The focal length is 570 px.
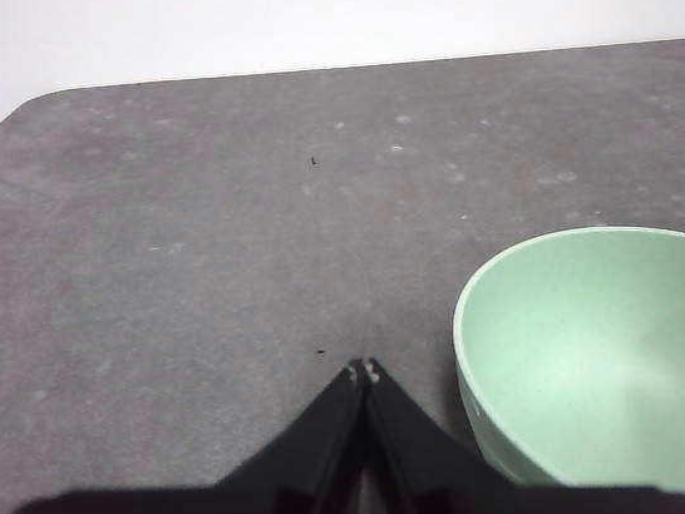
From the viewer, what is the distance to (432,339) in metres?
0.311

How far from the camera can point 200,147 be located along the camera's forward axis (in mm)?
562

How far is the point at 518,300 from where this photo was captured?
0.249 meters

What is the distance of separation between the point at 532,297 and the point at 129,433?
0.198 metres

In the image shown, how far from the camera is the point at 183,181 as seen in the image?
1.642 feet

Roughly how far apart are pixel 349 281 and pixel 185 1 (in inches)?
20.25

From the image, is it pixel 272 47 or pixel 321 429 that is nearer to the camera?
pixel 321 429

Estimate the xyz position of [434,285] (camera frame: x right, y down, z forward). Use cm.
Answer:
(5.7, 1.8, 35.1)

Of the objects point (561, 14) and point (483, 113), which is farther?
point (561, 14)

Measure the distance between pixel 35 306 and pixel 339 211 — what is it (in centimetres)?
21.2

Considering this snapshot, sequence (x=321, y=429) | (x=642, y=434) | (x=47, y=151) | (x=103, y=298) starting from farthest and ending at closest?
1. (x=47, y=151)
2. (x=103, y=298)
3. (x=642, y=434)
4. (x=321, y=429)

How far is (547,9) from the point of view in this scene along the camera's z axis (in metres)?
0.741

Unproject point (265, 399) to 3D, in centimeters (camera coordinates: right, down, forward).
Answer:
(-3.8, 7.1, 28.4)

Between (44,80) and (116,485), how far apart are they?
2.142ft

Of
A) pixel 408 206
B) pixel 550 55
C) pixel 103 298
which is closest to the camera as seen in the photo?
pixel 103 298

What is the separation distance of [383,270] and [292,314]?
0.226ft

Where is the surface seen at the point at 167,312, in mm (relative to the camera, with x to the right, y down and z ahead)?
(-105, 34, 347)

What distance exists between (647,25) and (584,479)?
0.738 meters

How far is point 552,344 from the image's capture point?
262mm

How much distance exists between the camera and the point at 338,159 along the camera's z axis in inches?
20.28

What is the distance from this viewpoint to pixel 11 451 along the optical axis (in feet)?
0.884

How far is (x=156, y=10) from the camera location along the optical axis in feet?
2.329

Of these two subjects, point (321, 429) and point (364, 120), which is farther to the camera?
point (364, 120)
